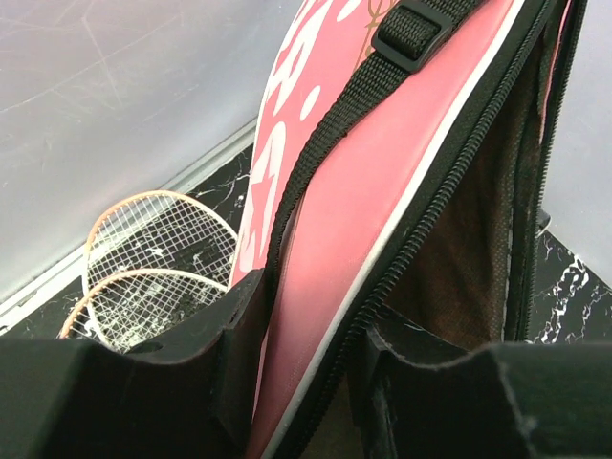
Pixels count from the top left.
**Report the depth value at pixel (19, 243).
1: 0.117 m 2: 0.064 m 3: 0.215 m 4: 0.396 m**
4: 0.396 m

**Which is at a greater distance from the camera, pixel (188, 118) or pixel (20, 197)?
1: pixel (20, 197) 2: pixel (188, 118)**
2: pixel (188, 118)

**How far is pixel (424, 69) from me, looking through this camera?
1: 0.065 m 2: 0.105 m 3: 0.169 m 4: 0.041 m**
2: 0.105 m

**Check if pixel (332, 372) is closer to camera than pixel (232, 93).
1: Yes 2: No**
1: Yes

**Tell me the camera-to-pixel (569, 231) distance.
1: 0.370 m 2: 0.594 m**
2: 0.594 m

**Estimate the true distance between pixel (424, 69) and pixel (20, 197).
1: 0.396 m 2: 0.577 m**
1: 0.396 m

